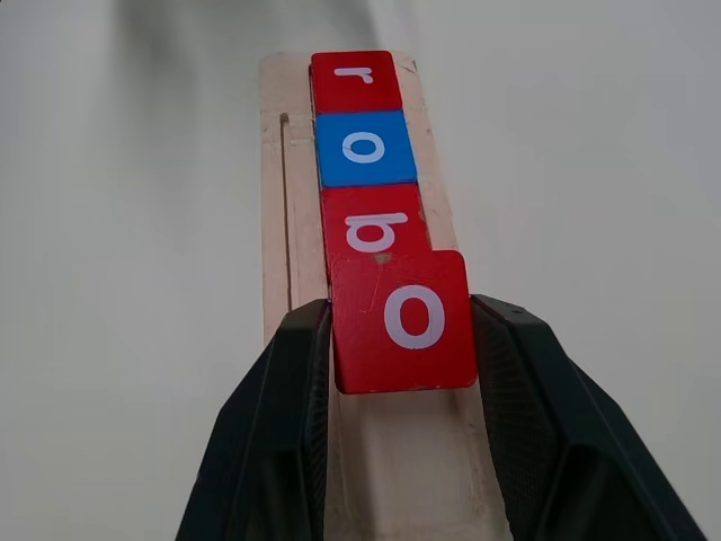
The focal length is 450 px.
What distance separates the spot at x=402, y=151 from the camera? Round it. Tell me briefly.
Measured from the camera, the spot at x=402, y=151 is 0.14 meters away.
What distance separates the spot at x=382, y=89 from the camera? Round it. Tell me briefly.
Measured from the camera, the spot at x=382, y=89 is 0.15 meters away.
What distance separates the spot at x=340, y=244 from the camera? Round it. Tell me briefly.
Measured from the camera, the spot at x=340, y=244 is 0.12 meters away.
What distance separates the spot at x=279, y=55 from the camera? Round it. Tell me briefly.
Measured from the camera, the spot at x=279, y=55 is 0.18 meters away.
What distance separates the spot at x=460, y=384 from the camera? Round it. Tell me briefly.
Measured from the camera, the spot at x=460, y=384 is 0.09 meters away.
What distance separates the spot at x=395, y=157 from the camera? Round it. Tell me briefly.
Measured from the camera, the spot at x=395, y=157 is 0.14 meters away.
